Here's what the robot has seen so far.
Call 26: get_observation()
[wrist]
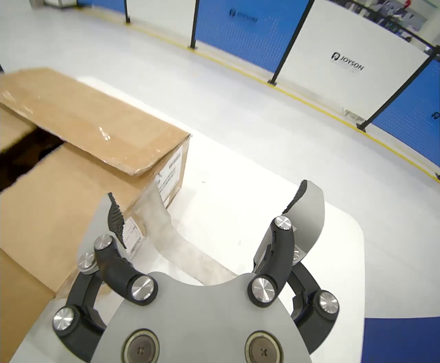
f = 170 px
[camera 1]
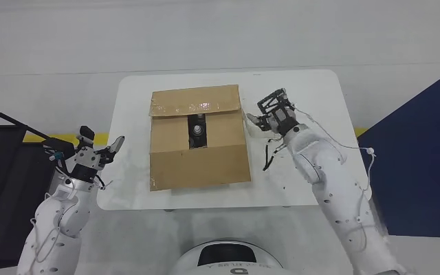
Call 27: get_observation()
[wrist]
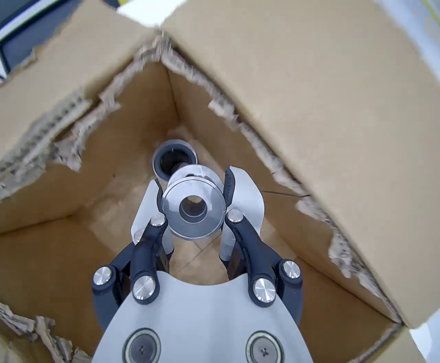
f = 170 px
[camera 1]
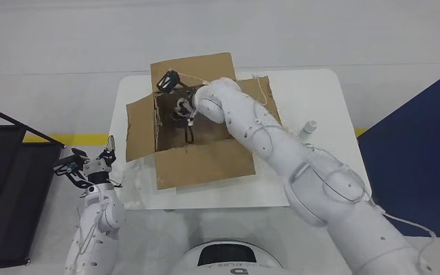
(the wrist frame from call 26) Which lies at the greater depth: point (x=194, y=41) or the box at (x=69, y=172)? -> point (x=194, y=41)
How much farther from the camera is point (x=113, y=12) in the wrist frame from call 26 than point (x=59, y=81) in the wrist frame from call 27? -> 8.8 feet
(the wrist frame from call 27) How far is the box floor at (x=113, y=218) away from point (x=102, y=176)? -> 0.2 feet
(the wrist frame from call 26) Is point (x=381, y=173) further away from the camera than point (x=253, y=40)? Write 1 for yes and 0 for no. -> 0
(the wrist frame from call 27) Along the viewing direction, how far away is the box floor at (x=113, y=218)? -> 0.8 feet
